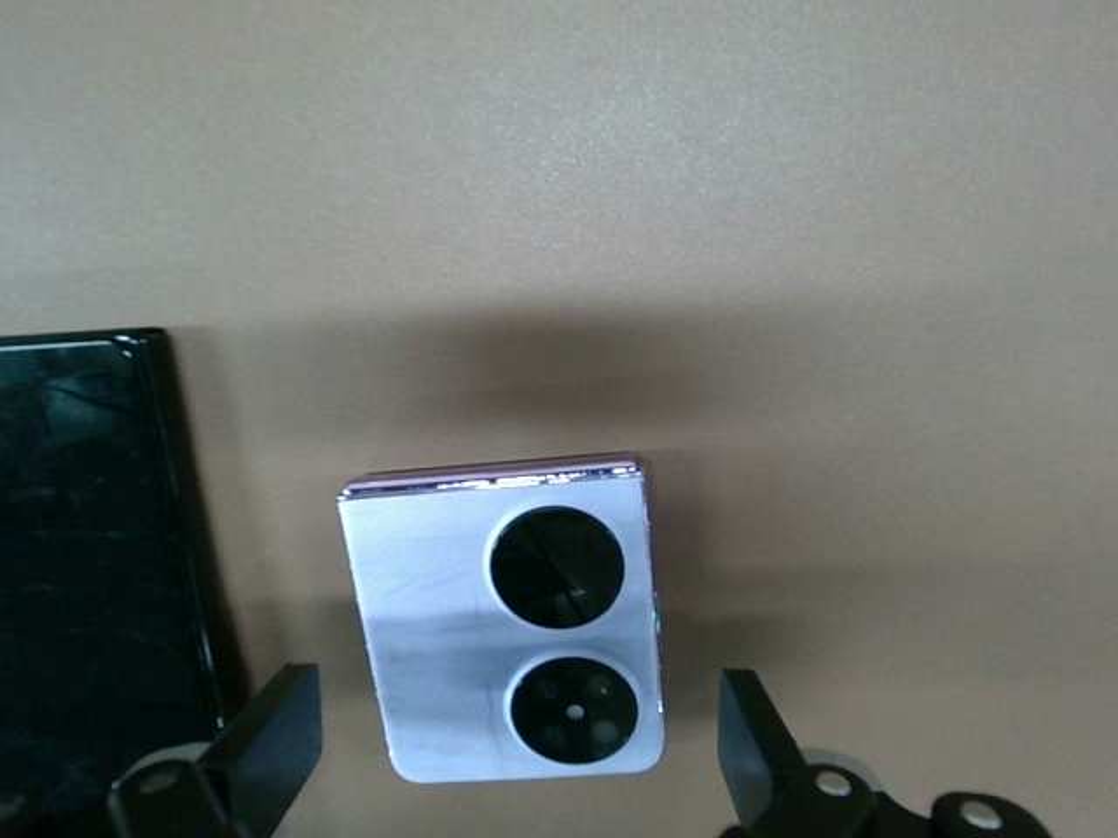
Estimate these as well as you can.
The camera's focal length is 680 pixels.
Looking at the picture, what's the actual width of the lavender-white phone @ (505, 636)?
about 7.4 centimetres
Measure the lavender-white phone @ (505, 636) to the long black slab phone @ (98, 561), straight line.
about 10.7 centimetres
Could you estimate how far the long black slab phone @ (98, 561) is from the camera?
about 17.2 centimetres
